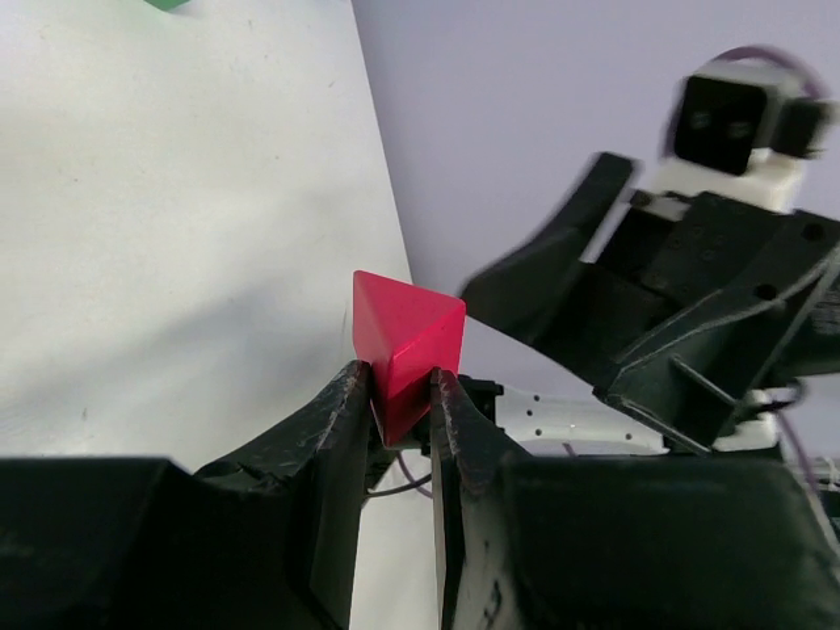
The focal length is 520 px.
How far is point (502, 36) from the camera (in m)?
0.686
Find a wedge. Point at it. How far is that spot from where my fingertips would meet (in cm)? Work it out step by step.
Where the fingertips would meet: at (398, 377), depth ≈ 14.9 cm
Wedge: at (407, 328), depth ≈ 13.8 cm
Ahead = object depth - fingertip depth = 13.8 - 14.9 = -1.1 cm
Right of the fingertips ≈ 0.3 cm
Down from the fingertips ≈ -1.4 cm
Total distance = sqrt(ahead^2 + right^2 + down^2) = sqrt((-1.1)^2 + 0.3^2 + (-1.4)^2) = 1.8 cm
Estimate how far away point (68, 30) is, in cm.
30.4
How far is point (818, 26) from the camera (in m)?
0.588
